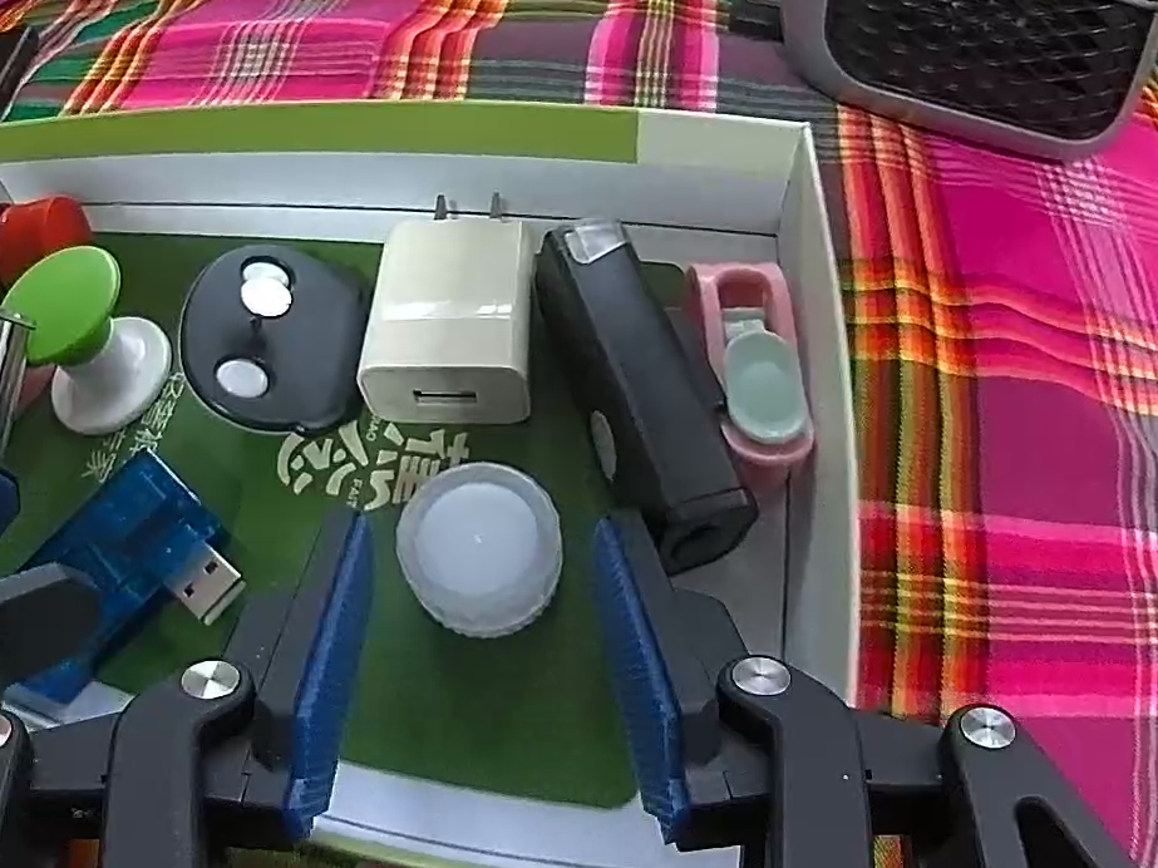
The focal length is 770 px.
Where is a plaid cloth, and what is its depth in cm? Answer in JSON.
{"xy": [1043, 546], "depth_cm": 12.1}
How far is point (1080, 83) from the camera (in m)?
0.150
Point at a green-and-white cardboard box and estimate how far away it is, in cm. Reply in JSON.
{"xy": [701, 188], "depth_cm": 16.7}
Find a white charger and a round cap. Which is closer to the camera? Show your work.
White charger: at (451, 307), depth ≈ 14.8 cm
Round cap: at (478, 534), depth ≈ 12.1 cm
Comparison: 12.1 < 14.8
Closer to the camera: round cap
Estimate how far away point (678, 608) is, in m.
0.090
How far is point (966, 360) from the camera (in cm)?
14.8
